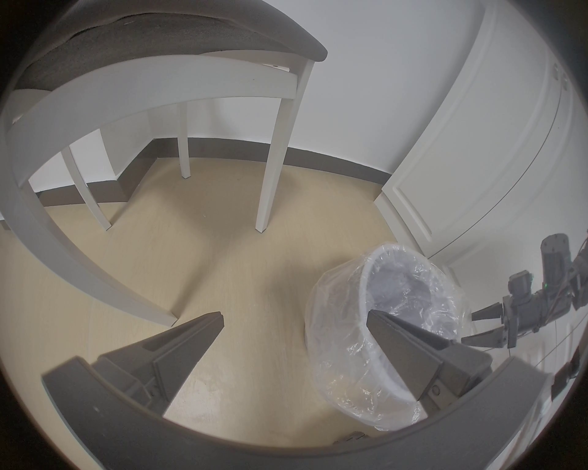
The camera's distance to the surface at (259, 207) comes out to 39 cm.
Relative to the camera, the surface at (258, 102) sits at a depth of 48 cm.
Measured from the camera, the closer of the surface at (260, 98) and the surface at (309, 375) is the surface at (309, 375).
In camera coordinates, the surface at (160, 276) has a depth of 30 cm.
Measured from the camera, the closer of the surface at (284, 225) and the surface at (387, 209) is the surface at (284, 225).
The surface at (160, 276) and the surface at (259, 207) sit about 30 cm from each other.
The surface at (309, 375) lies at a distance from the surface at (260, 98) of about 86 cm.
